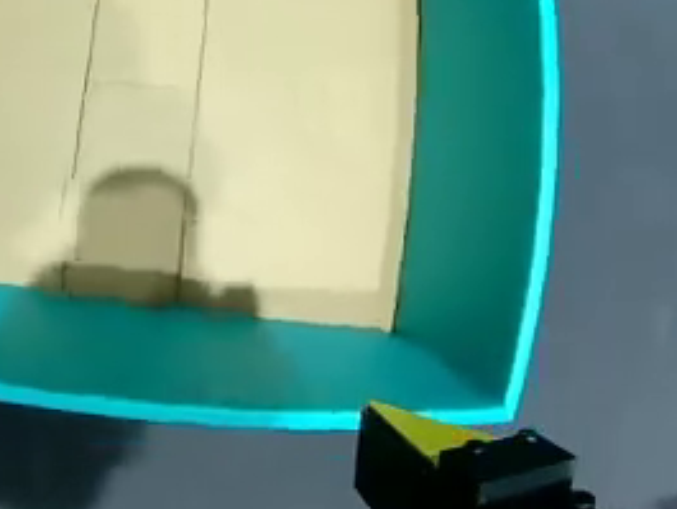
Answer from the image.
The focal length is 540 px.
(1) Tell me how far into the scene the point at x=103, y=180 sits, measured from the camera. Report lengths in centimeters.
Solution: 28.9 centimeters
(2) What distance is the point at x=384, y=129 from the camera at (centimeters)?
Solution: 34.4 centimeters
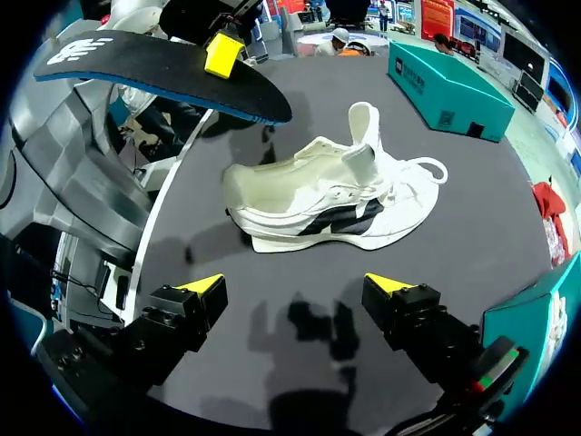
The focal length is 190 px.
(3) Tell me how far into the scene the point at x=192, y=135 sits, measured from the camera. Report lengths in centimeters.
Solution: 49.3 centimeters
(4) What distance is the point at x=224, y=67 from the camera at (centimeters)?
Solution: 11.1 centimeters
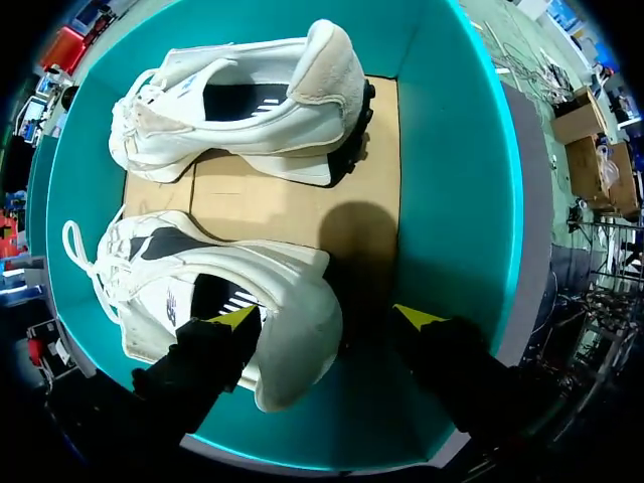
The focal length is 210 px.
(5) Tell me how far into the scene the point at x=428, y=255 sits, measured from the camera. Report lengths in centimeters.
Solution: 12.1 centimeters
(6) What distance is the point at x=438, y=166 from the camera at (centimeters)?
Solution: 10.9 centimeters
